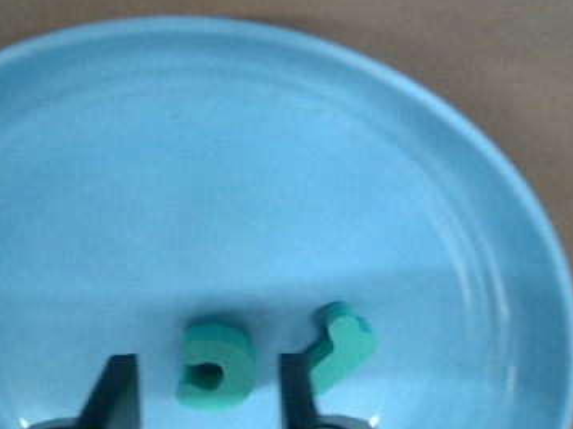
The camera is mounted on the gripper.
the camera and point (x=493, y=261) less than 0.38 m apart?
yep

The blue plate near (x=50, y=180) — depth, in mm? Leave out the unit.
156

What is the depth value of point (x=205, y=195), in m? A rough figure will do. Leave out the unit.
0.16

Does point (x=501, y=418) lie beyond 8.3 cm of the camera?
yep

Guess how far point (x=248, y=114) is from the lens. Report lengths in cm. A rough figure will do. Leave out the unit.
15

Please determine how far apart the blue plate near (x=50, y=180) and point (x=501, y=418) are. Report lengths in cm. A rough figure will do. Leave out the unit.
14

